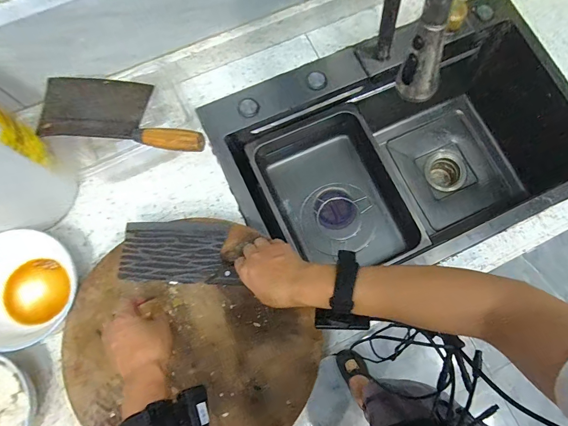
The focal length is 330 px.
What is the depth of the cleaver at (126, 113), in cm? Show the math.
Endpoints: (37, 122), (205, 139)
Real size ≈ 25.7 cm
Size in the image = √((205 - 37)² + (139 - 122)²) = 169 px
Depth = focal length × real size / size in the image = 330 × 25.7 / 169 = 50.2 cm
